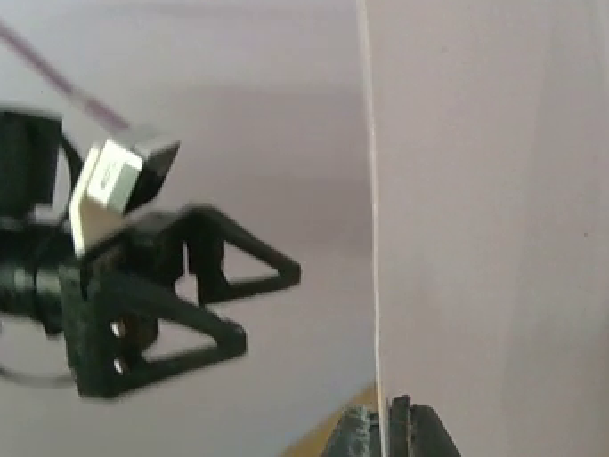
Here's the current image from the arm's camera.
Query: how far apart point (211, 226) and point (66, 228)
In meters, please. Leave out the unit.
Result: 0.083
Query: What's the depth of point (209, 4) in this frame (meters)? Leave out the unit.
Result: 0.606
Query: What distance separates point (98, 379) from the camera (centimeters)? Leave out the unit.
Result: 36.4
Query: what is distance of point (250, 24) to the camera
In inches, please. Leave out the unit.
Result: 24.4
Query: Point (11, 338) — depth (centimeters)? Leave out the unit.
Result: 65.0
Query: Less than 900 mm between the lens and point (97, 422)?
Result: Yes.
